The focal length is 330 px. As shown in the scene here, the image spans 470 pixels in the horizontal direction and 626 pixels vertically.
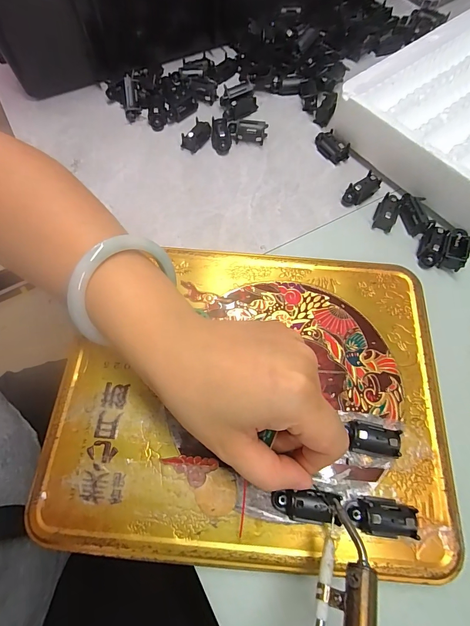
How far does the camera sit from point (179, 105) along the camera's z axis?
32.1 centimetres

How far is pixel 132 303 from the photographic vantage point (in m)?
0.173

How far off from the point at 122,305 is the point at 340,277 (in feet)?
0.505

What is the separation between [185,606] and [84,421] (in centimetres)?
24.1

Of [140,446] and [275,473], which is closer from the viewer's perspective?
[275,473]

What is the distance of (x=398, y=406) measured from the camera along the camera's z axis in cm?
20.6

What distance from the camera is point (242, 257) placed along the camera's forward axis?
9.80 inches

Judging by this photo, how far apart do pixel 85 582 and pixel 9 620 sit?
0.074 metres

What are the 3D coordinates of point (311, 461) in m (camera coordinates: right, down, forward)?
(0.037, 0.071, 0.159)

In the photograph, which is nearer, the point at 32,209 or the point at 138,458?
the point at 138,458

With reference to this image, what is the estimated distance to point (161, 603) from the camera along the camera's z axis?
0.312 metres

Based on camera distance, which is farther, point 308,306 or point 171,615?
point 171,615

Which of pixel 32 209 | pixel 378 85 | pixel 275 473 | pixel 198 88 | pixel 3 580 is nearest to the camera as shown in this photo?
pixel 275 473

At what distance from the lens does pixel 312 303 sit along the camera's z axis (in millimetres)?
233

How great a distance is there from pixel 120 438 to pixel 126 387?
0.031 metres

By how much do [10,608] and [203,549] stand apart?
202mm

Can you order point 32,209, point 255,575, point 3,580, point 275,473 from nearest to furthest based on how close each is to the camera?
point 275,473
point 255,575
point 32,209
point 3,580

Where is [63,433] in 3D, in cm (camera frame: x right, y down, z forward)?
(-10.2, 7.2, 19.8)

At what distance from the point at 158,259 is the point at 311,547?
0.591ft

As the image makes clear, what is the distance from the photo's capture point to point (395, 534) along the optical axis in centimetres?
17.6

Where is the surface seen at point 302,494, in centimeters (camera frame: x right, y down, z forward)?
(3.6, 9.8, 17.8)

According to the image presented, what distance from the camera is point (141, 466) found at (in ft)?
0.625

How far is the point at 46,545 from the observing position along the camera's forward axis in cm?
17.6
